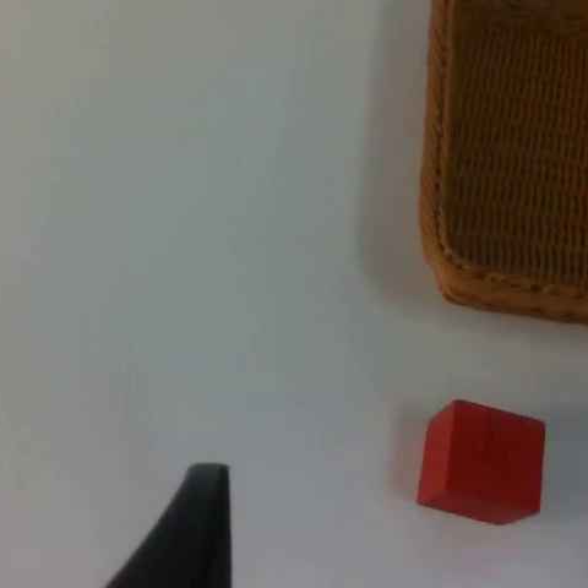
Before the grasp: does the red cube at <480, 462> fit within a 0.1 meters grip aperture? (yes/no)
Yes.
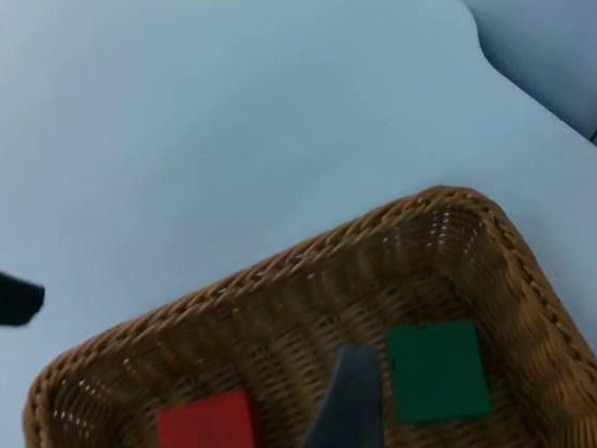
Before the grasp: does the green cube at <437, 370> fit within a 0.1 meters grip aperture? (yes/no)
Yes.
